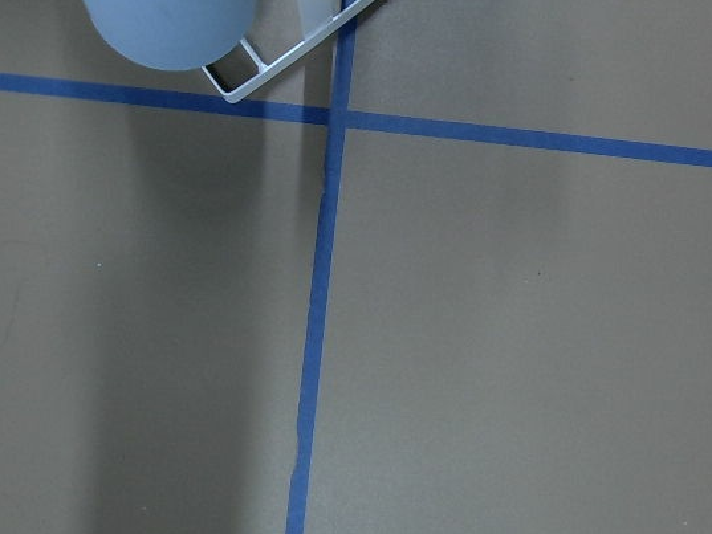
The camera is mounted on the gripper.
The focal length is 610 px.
In camera coordinates, point x=562, y=306 has a depth of 358 mm.
Point x=308, y=406 lies at roughly 356 mm from the camera.
The real-world distance between point x=666, y=241 and point x=562, y=306 is approximately 74 mm.
Along the camera's viewing axis, point x=60, y=431 is 354 mm out.
Point x=60, y=431 and point x=308, y=406 sit about 141 mm from each other.
